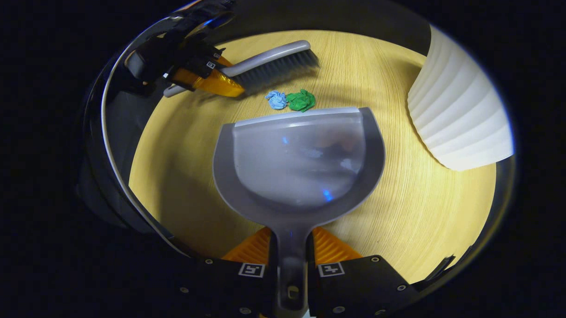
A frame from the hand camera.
> need distance the surface at <370, 159> to the dustpan near <298, 162>
about 3.8 inches
> What's the z-distance of the surface at <220, 110> from the camera?
about 11.0 inches
> Checking: how far is the surface at <321, 142> from the surface at <365, 233>?
about 6.2 inches
> How far do you reckon the surface at <330, 113> is from the surface at <220, 110>?
about 8.7 inches
> How far is the dustpan near <298, 162> from me, looking through this camera?
about 7.9 inches
> What's the distance from my viewpoint to the surface at <330, 113>?
about 7.5 inches
